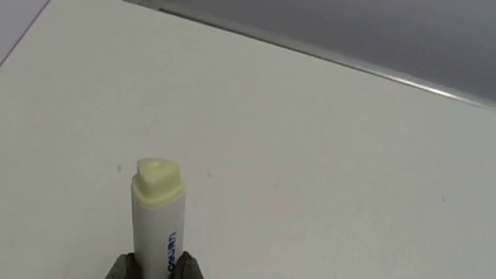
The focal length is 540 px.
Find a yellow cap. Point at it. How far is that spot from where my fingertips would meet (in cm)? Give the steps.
Where the fingertips would meet: at (160, 270), depth ≈ 14.9 cm
Yellow cap: at (157, 184), depth ≈ 12.4 cm
Forward = object depth − fingertip depth = 12.4 − 14.9 = -2.5 cm
Right of the fingertips ≈ 0.0 cm
Down from the fingertips ≈ -2.2 cm
Distance = √(forward² + right² + down²) = √((-2.5)² + 0.0² + (-2.2)²) = 3.3 cm
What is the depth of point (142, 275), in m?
0.137
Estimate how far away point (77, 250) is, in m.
0.362
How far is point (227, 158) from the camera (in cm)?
39.5
